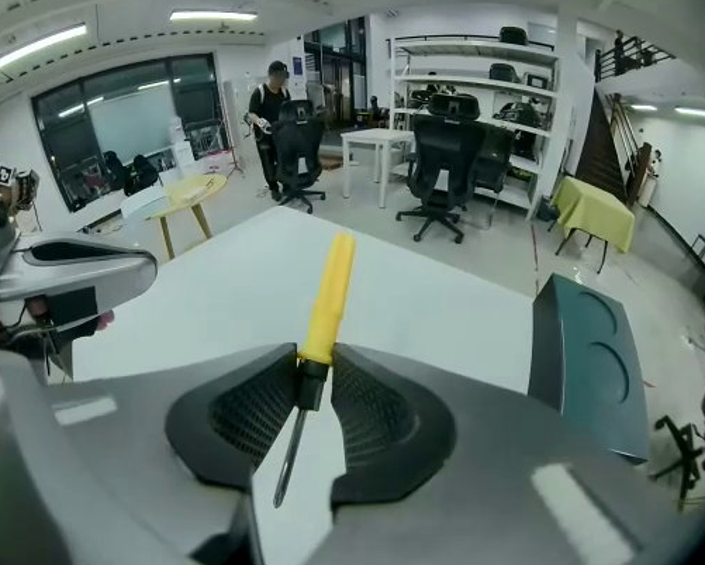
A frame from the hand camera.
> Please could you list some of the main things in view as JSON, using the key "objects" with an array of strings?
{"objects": ["screwdriver", "gripper jaws", "white tabletop", "dark teal box", "office chairs", "shelving unit", "person", "staircase", "windows"]}
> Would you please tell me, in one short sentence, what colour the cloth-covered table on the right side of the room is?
The covered table on the right is yellow-green.
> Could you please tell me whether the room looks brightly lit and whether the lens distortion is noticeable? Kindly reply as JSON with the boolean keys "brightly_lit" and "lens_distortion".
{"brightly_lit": true, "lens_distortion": true}
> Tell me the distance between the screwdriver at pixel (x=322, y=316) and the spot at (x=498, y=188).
7.7 ft
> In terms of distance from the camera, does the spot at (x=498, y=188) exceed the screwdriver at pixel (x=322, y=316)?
Yes
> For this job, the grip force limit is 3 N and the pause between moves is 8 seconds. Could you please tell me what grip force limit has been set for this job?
3 N
